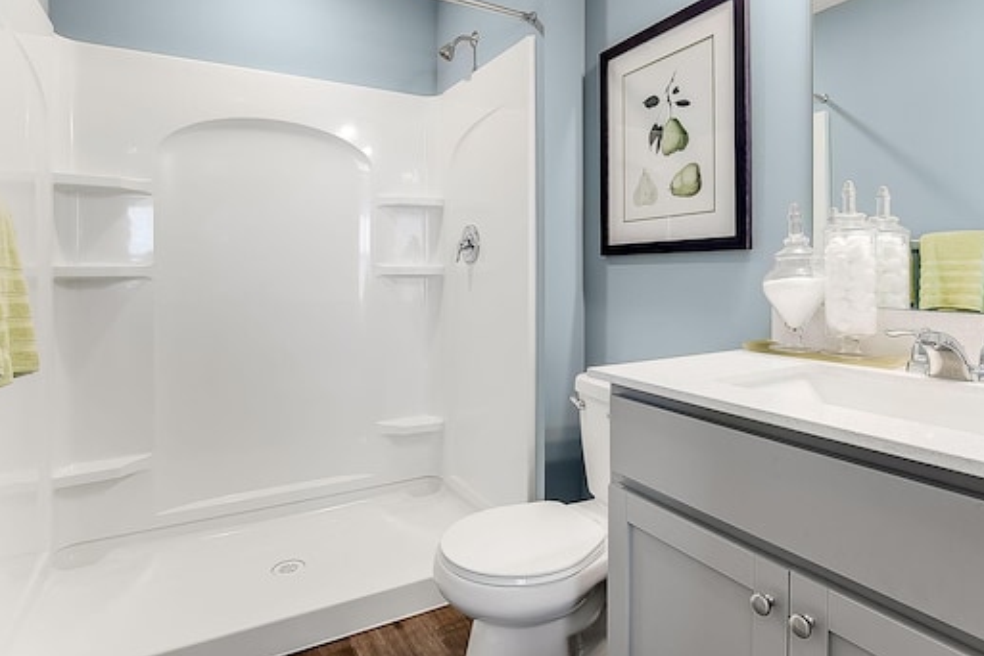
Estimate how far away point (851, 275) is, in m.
1.260
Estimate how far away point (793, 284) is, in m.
1.360
